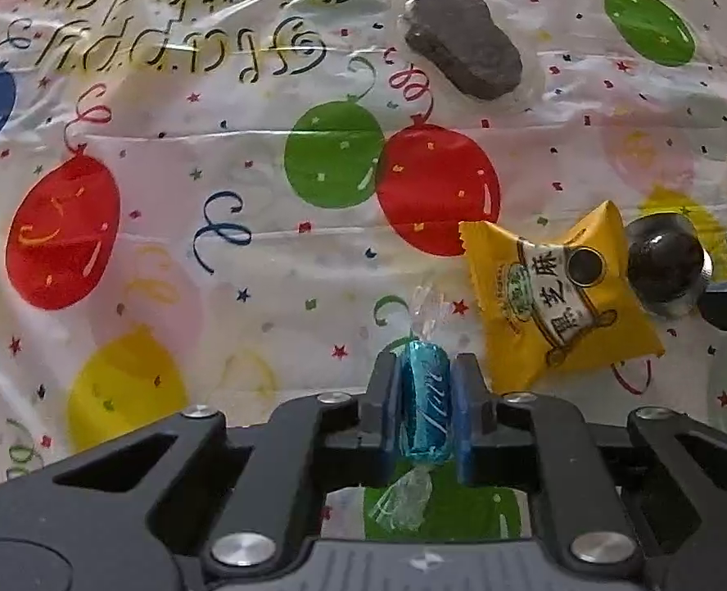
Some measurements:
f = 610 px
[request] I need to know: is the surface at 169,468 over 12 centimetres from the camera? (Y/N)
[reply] N
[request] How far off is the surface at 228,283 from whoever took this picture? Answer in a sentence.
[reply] Along the camera's viewing axis, the surface at 228,283 is 18.6 centimetres out.
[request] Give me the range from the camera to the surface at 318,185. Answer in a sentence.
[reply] The range from the camera to the surface at 318,185 is 20.1 centimetres.
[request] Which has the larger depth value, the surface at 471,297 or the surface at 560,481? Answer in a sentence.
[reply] Comparing how far the surface at 471,297 and the surface at 560,481 are from the camera, the farther is the surface at 471,297.
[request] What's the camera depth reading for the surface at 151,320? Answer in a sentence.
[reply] The z-distance from the camera to the surface at 151,320 is 18.0 centimetres.
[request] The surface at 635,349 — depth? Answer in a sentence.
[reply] The camera sees the surface at 635,349 at a depth of 17.2 centimetres.
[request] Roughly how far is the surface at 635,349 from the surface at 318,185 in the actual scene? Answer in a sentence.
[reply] From the surface at 635,349 to the surface at 318,185 it is 11.4 centimetres.
